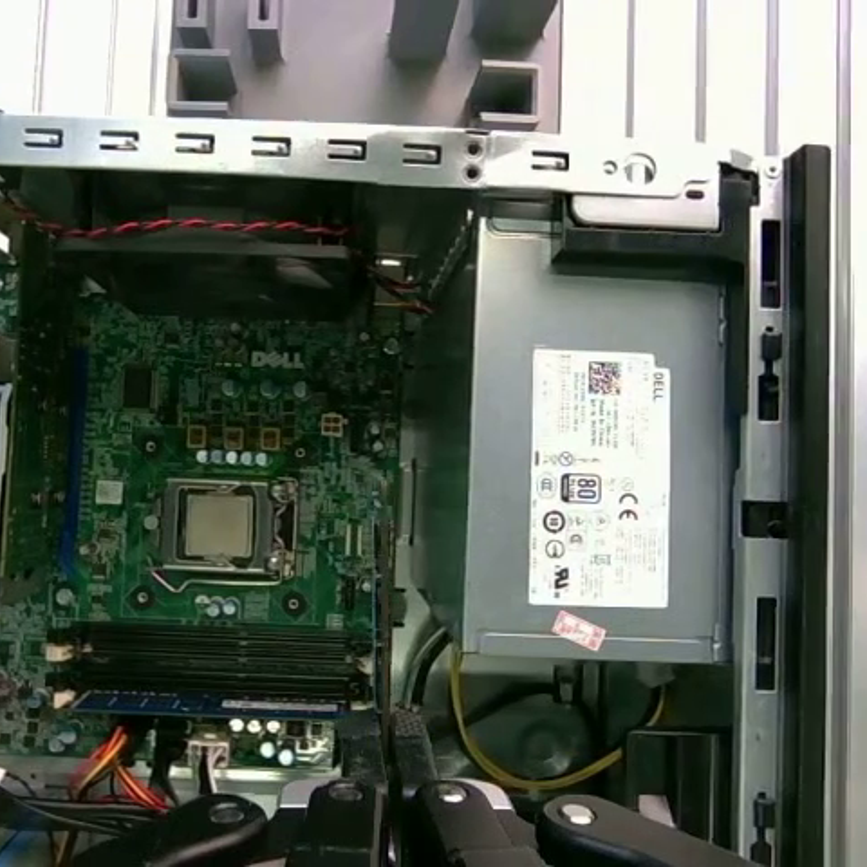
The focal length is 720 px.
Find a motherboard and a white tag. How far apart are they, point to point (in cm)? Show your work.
Motherboard: pixel (150, 522), depth: about 35.2 cm
White tag: pixel (600, 405), depth: about 21.9 cm
Offset across the image: about 17.9 cm
Depth offset = 35.2 - 21.9 = 13.3 cm
Distance = sqrt(offset across the image^2 + depth offset^2) = sqrt(17.9^2 + 13.3^2) = 22.3 cm
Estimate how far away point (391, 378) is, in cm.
36.2
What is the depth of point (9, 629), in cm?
35.1
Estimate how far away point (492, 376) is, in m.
0.220
